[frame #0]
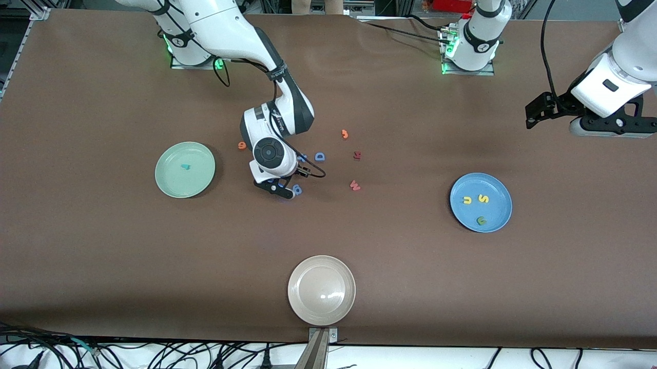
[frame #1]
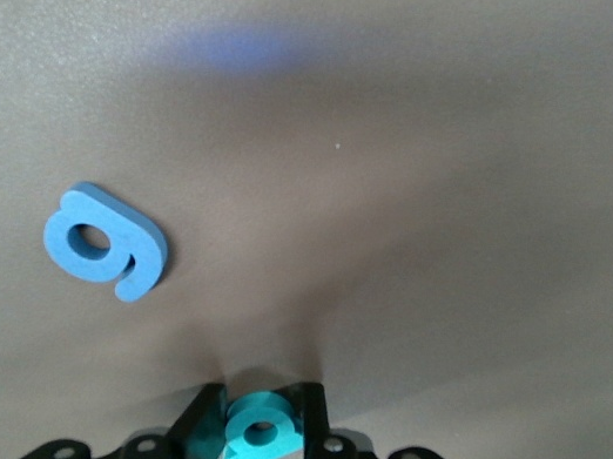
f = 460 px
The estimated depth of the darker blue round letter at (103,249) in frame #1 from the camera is 0.130 metres.
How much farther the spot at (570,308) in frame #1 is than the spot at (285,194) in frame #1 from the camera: 0.022 metres.
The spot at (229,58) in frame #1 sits 0.118 metres from the camera.
